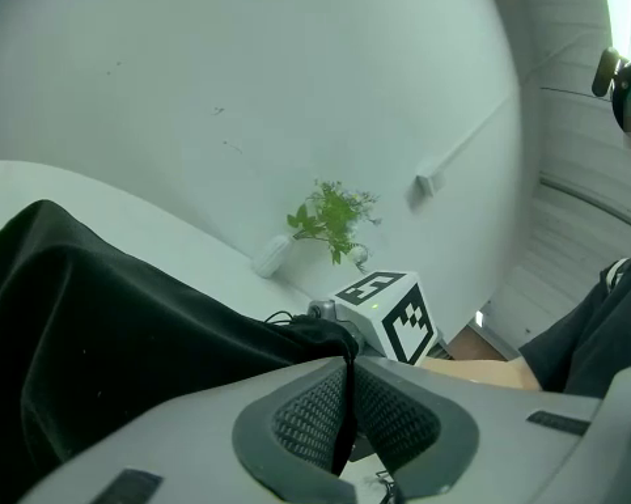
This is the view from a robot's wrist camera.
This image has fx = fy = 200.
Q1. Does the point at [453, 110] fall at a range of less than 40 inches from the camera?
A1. Yes.

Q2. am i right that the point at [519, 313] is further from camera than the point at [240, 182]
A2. Yes.

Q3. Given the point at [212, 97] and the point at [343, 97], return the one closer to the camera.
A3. The point at [212, 97].

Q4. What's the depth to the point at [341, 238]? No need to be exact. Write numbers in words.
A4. Seventeen inches.

